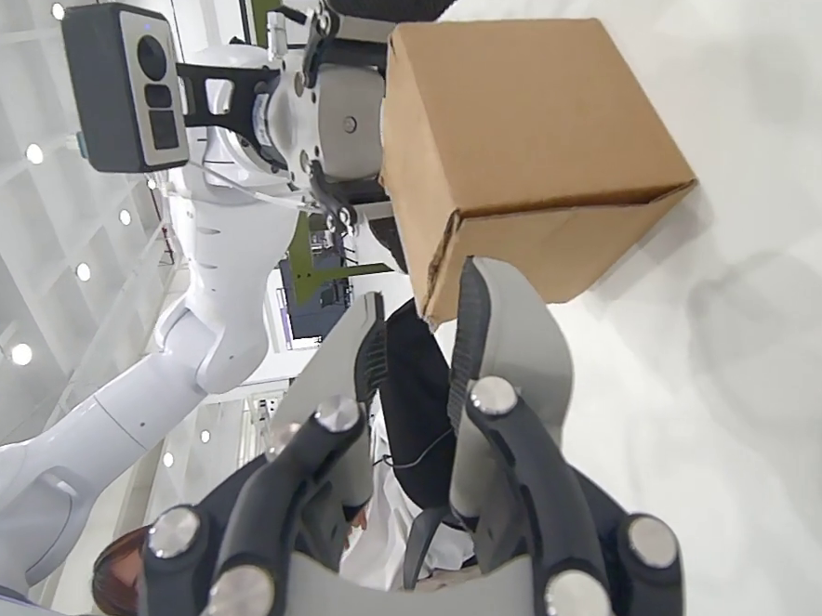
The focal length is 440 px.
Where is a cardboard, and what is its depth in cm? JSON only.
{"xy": [526, 149], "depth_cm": 13.5}
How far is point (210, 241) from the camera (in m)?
0.389
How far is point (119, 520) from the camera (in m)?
3.840
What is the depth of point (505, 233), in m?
0.136
